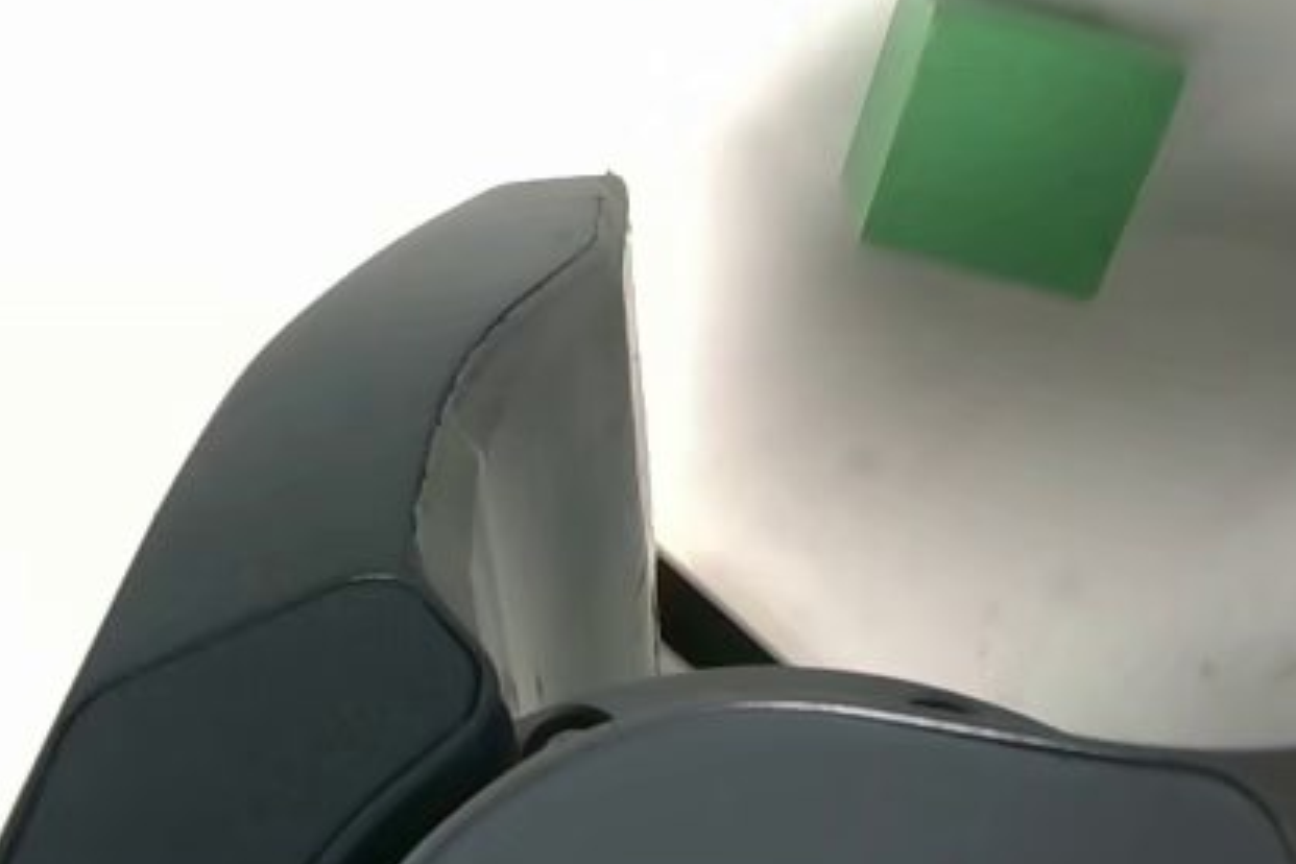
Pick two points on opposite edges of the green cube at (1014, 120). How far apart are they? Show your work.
Physical size ~ 4.3 cm
Edges: (970, 269), (1048, 8)
Size in the image = sqrt((1048 - 970)**2 + (269 - 8)**2) = 272 px
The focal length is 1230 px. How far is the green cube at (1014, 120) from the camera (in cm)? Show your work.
Distance from the camera = focal length * physical size / size in the image = 1230 * 4.3 / 272 = 19.4 cm
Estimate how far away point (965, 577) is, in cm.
26.5
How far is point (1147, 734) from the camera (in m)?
0.275
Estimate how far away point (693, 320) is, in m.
0.250
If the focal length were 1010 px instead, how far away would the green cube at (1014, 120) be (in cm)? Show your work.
Distance from the camera = focal length * physical size / size in the image = 1010 * 4.3 / 272 = 16.0 cm
